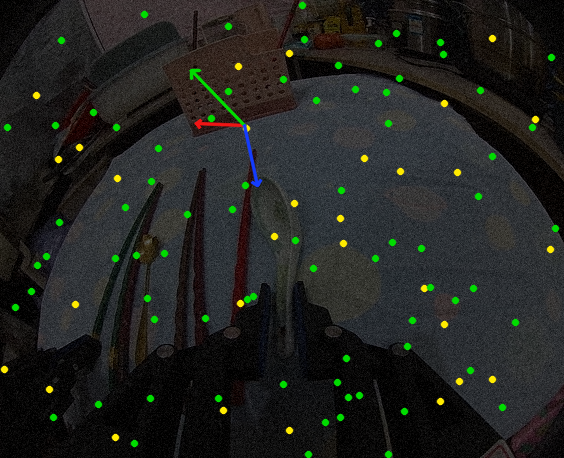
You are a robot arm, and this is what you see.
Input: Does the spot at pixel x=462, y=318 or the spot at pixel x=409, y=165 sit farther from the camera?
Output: the spot at pixel x=409, y=165
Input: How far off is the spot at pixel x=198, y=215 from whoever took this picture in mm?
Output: about 185 millimetres
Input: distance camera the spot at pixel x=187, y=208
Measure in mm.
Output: about 203 millimetres
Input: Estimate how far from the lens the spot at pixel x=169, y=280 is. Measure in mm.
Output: about 153 millimetres
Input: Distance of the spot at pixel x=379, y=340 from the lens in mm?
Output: about 98 millimetres
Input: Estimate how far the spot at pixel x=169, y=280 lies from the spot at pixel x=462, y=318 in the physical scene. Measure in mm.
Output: about 206 millimetres
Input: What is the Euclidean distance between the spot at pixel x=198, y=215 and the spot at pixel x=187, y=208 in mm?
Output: about 28 millimetres
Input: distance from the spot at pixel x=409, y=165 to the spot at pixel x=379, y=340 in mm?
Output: about 158 millimetres
